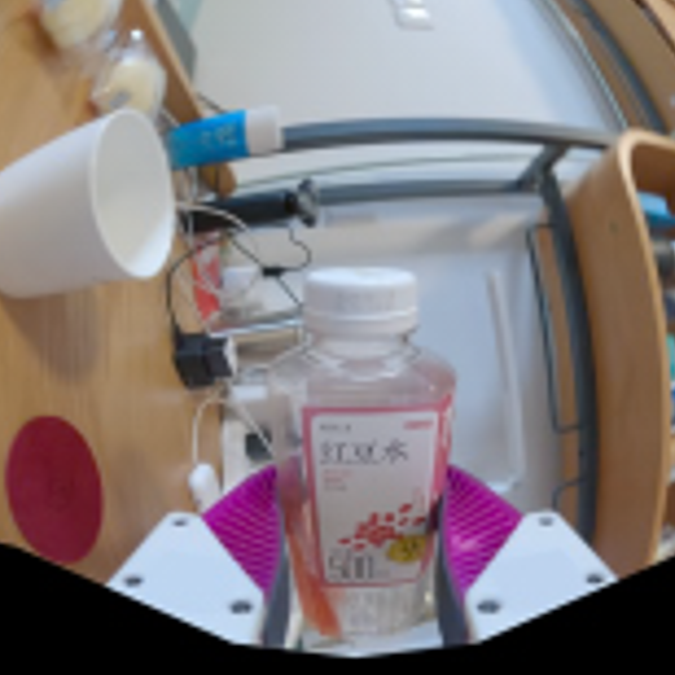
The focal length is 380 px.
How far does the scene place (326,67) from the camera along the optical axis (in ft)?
2.030

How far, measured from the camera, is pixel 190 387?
1.216ft

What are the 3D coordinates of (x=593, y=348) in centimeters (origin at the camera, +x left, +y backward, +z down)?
(-35.4, -44.6, 2.1)

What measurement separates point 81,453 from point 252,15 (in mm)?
935

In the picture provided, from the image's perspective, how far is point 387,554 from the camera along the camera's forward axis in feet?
0.380

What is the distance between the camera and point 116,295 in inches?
10.01

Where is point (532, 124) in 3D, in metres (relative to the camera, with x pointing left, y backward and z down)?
(-0.237, -0.370, -0.256)

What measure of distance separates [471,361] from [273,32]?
784 mm

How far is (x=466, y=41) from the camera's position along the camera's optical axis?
62.7 cm

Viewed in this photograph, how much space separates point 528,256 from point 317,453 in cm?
58.9

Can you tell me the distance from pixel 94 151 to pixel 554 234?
0.541 m

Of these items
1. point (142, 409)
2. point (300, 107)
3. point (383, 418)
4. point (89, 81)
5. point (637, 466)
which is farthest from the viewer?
point (300, 107)

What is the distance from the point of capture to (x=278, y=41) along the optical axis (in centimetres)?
62.7

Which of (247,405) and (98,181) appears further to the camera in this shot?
(247,405)

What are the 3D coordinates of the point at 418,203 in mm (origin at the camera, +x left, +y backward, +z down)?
(-130, -585, -216)

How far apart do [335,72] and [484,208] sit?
0.395 metres

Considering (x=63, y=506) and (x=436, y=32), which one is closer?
(x=63, y=506)

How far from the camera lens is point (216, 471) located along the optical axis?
0.417 metres

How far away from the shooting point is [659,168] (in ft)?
1.252

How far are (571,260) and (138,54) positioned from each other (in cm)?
55.5

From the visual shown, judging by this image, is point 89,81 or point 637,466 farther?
point 637,466

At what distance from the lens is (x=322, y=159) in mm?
593

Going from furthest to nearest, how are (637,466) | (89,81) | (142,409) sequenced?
(637,466) → (142,409) → (89,81)
